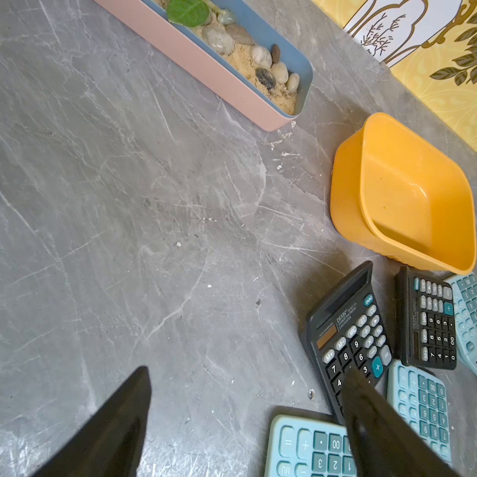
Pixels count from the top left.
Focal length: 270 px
In photo terms, if a rope tied to the yellow storage box at column 353, row 198 is pulled leftwards, does the yellow storage box at column 353, row 198 move toward the centre or away from the centre?
a. toward the centre
b. away from the centre
a. toward the centre

In which direction, left or right, would the yellow storage box at column 353, row 198 travel across the frame if it were brought toward the middle?
a. right
b. left
b. left

